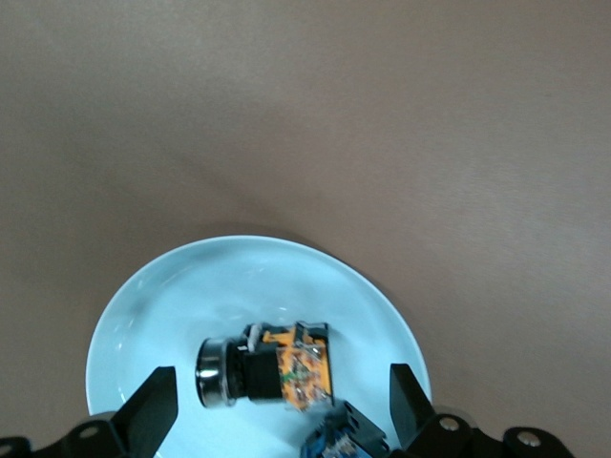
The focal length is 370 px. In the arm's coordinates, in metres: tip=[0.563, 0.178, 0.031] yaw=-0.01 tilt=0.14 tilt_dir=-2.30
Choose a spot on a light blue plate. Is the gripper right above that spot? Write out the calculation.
Light blue plate: pixel (211, 286)
Going straight down, the gripper lands at: (290, 352)
Offset right in the picture ≈ -0.046 m
Offset up in the picture ≈ 0.026 m
Picture right, in the arm's axes = (cos(yaw), sin(yaw)) = (cos(-0.01), sin(-0.01)) = (1.000, -0.010)
Picture up, in the arm's axes = (-sin(yaw), cos(yaw)) = (0.010, 1.000)
Move = offset right × picture right + offset up × picture up = -0.046 × (1.000, -0.010) + 0.026 × (0.010, 1.000) = (-0.046, 0.026) m
Goal = tip + move = (0.563, 0.178) + (-0.046, 0.026) = (0.517, 0.204) m
Distance to move = √((-0.046)² + 0.026²) = 0.053 m
Lined up (within 0.02 m)? 0.053 ≥ 0.02, so no
